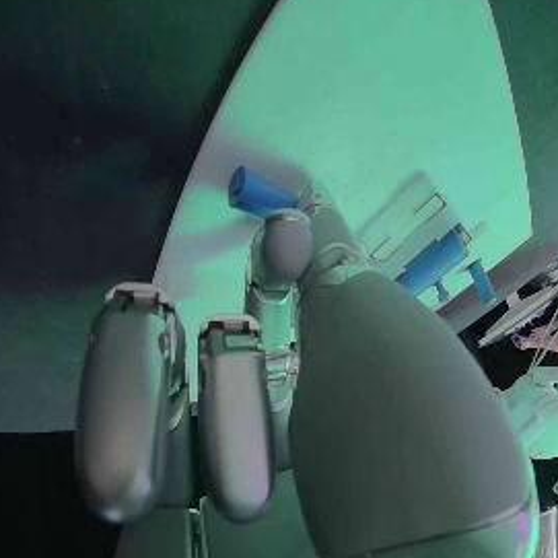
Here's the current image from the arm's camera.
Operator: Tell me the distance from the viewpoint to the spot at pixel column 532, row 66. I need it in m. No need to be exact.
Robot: 0.09 m
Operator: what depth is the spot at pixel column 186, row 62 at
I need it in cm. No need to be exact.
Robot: 8 cm
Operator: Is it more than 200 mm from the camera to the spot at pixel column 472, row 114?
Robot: No
